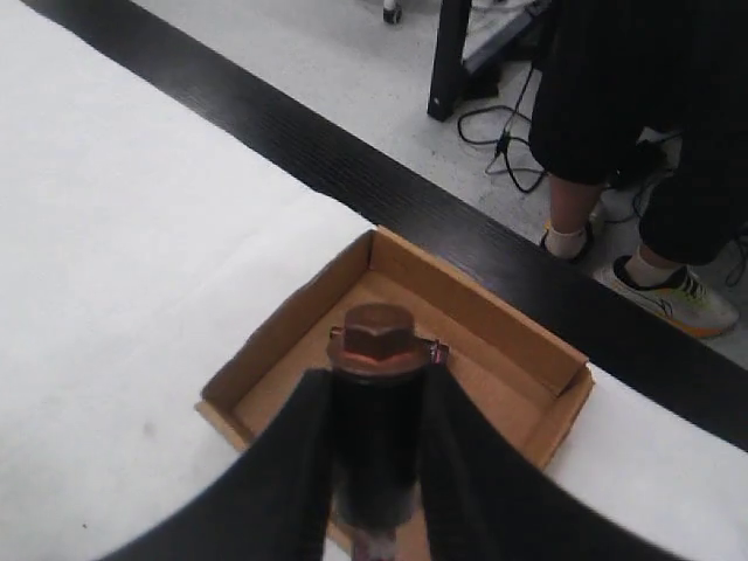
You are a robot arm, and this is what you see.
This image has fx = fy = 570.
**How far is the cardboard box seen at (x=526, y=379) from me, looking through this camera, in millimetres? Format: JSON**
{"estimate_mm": 344}

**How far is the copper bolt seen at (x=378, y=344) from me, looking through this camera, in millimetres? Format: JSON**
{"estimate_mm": 105}

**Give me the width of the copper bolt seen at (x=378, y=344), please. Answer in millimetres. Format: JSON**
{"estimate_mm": 17}

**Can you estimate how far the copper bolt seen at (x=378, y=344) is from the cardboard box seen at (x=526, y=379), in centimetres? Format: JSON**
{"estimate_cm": 26.3}

